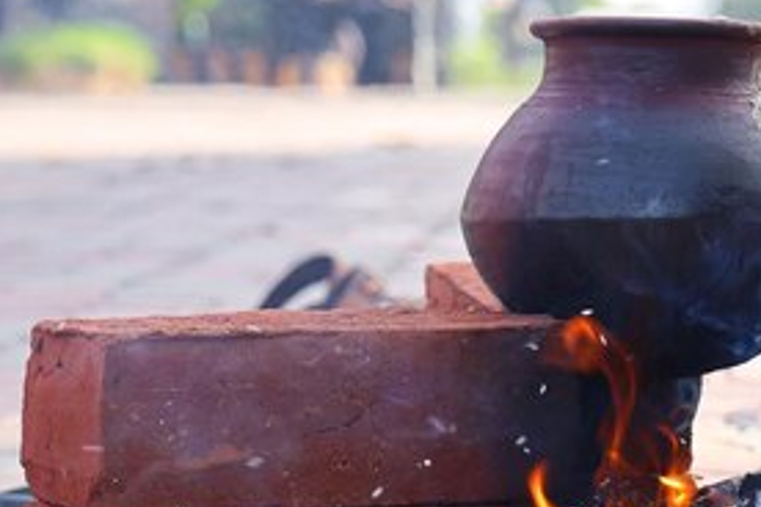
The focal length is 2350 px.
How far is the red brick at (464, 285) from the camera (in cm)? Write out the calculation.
Endpoints: (425, 303), (504, 308)
Actual size ≈ 12.0 cm
Apparent size = √((504 − 425)² + (308 − 303)²) = 79 px
Depth = focal length × actual size / apparent size = 2350 × 12.0 / 79 = 357.0 cm
